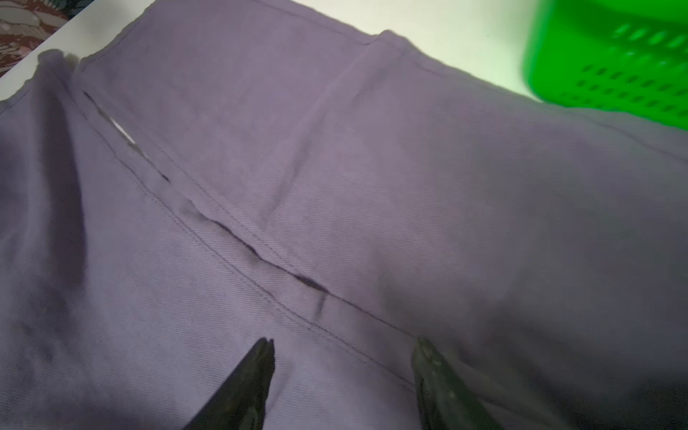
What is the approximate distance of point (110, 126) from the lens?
265mm

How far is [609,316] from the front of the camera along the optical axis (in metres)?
0.141

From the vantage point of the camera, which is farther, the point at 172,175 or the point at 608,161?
the point at 172,175

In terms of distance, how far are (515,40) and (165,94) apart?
13.89 inches

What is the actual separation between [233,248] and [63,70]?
1.198 ft

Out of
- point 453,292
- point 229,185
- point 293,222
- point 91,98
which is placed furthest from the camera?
point 91,98

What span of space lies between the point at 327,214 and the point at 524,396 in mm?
156

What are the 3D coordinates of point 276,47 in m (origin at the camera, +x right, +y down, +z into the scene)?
(-0.071, -0.166, 0.260)

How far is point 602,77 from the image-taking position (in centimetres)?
14.2

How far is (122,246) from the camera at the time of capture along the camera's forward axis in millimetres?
215

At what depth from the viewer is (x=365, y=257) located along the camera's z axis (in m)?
0.173

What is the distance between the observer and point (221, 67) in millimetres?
264

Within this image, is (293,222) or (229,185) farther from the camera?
(229,185)

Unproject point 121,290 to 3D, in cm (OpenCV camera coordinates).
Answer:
(-18.5, 6.0, 20.2)

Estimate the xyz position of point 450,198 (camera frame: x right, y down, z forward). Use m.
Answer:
(0.080, -0.010, 0.177)

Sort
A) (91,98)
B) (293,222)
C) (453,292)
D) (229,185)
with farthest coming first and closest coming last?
(91,98) → (229,185) → (293,222) → (453,292)

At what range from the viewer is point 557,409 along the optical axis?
130 mm

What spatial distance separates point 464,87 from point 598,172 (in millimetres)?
110

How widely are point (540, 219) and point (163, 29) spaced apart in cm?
44.8

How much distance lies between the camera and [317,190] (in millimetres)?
196

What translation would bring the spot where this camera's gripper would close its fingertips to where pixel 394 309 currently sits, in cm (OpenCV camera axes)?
(3.4, 0.9, 6.4)

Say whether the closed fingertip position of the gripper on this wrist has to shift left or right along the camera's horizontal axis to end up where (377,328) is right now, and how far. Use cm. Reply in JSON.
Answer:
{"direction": "right", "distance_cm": 2.3}

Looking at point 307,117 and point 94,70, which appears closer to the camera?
point 307,117

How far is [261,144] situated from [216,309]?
133mm

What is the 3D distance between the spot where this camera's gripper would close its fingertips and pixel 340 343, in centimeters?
7.0

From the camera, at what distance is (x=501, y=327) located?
146 millimetres

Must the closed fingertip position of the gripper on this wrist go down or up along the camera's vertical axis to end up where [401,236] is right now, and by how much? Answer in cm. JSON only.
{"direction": "up", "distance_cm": 3.5}
